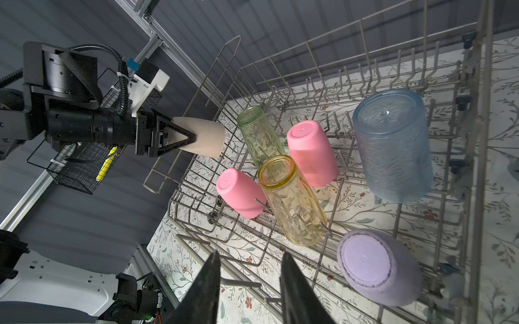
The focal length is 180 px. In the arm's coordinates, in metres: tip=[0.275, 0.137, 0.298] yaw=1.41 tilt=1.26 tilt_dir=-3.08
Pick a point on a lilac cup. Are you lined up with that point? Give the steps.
Lilac cup: pixel (379, 267)
Going straight down, the gripper lands at: (359, 304)
Offset right in the picture ≈ 0.050 m
Offset up in the picture ≈ 0.015 m
Picture right, in the arm's axes = (cos(yaw), sin(yaw)) = (cos(1.41), sin(1.41)) = (0.160, 0.987)
Picture up, in the arm's axes = (-sin(yaw), cos(yaw)) = (-0.987, 0.160)
Move = offset right × picture right + offset up × picture up = 0.050 × (0.160, 0.987) + 0.015 × (-0.987, 0.160) = (-0.007, 0.052) m
New position = tip + move = (0.275, 0.137) + (-0.007, 0.052) = (0.268, 0.189) m
Length of the move = √((-0.007)² + 0.052²) = 0.052 m
Lined up (within 0.02 m)? 0.052 ≥ 0.02, so no
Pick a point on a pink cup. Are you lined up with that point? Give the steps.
Pink cup: pixel (312, 155)
Going straight down, the gripper lands at: (359, 304)
Offset right in the picture ≈ 0.017 m (measured parallel to the ground, though from here the point appears left of the landing spot)
Offset up in the picture ≈ 0.183 m
Picture right, in the arm's axes = (cos(yaw), sin(yaw)) = (cos(1.41), sin(1.41)) = (0.160, 0.987)
Picture up, in the arm's axes = (-sin(yaw), cos(yaw)) = (-0.987, 0.160)
Move = offset right × picture right + offset up × picture up = 0.017 × (0.160, 0.987) + 0.183 × (-0.987, 0.160) = (-0.178, 0.046) m
New position = tip + move = (0.275, 0.137) + (-0.178, 0.046) = (0.097, 0.183) m
Length of the move = √((-0.178)² + 0.046²) = 0.184 m
Lined up (within 0.02 m)? 0.184 ≥ 0.02, so no
